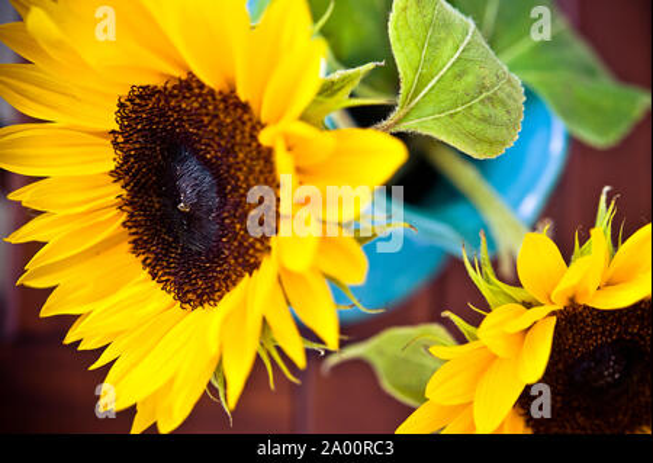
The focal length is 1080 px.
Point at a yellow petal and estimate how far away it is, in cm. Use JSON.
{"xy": [237, 349], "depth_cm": 32.8}
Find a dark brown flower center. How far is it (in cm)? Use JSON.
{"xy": [190, 185], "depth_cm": 35.9}
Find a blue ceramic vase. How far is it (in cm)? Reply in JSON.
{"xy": [459, 214], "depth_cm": 49.7}
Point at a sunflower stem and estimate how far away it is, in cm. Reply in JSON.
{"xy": [481, 201], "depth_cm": 45.8}
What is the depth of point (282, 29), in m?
0.305
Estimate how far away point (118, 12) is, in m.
0.337
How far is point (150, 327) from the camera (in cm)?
36.0
